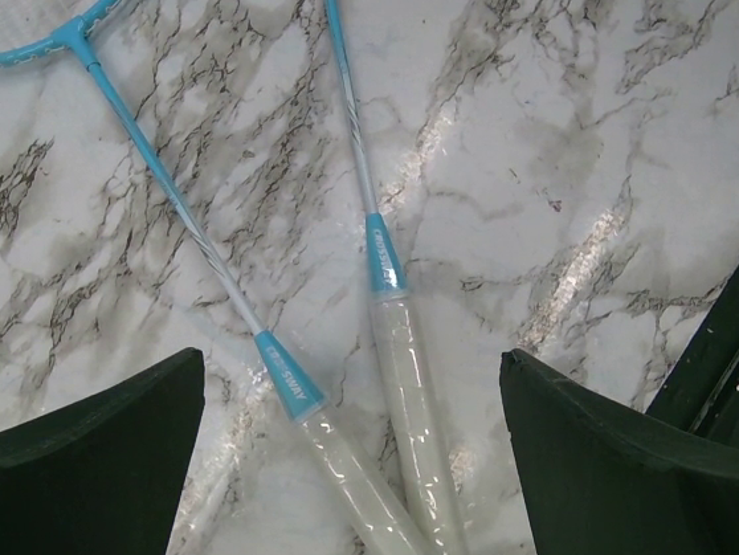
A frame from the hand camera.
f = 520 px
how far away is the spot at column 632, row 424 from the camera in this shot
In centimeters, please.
Depth: 8.9 centimeters.
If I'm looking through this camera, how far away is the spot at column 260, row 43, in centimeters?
That's 31.8 centimeters.
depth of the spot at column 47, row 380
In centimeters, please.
29.4 centimeters from the camera.
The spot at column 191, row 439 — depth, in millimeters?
Approximately 137 millimeters.
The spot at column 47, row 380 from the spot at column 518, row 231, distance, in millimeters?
roughly 286 millimeters
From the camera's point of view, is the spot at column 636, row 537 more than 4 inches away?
no
